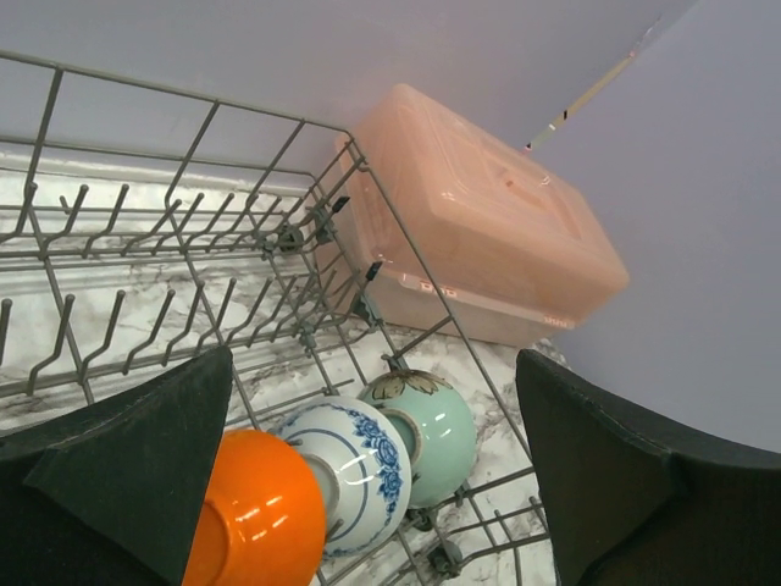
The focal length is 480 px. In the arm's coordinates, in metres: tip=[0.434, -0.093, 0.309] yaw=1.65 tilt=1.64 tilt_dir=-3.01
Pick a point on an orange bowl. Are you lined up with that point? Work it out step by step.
Orange bowl: pixel (261, 524)
Going straight down, the gripper lands at: (123, 576)
Gap right in the picture ~ 0.039 m
Gap up in the picture ~ 0.005 m
Picture right, in the arm's axes = (cos(yaw), sin(yaw)) = (cos(1.65), sin(1.65)) = (-0.079, 0.997)
Picture up, in the arm's axes = (-sin(yaw), cos(yaw)) = (-0.997, -0.079)
Move = gap right * picture right + gap up * picture up = 0.039 * (-0.079, 0.997) + 0.005 * (-0.997, -0.079) = (-0.008, 0.038) m
Target = tip + move = (0.434, -0.093) + (-0.008, 0.038) = (0.426, -0.055) m
Length of the move = sqrt((-0.008)**2 + 0.038**2) = 0.039 m
Lined up (within 0.02 m)? 0.039 >= 0.02, so no
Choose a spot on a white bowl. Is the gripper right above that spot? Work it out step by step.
White bowl: pixel (350, 446)
Going straight down, the gripper lands at: (123, 576)
Gap right in the picture ~ 0.091 m
Gap up in the picture ~ 0.067 m
Picture right, in the arm's axes = (cos(yaw), sin(yaw)) = (cos(1.65), sin(1.65)) = (-0.079, 0.997)
Picture up, in the arm's axes = (-sin(yaw), cos(yaw)) = (-0.997, -0.079)
Move = gap right * picture right + gap up * picture up = 0.091 * (-0.079, 0.997) + 0.067 * (-0.997, -0.079) = (-0.074, 0.085) m
Target = tip + move = (0.434, -0.093) + (-0.074, 0.085) = (0.360, -0.008) m
Length of the move = sqrt((-0.074)**2 + 0.085**2) = 0.113 m
Lined up (within 0.02 m)? 0.113 >= 0.02, so no
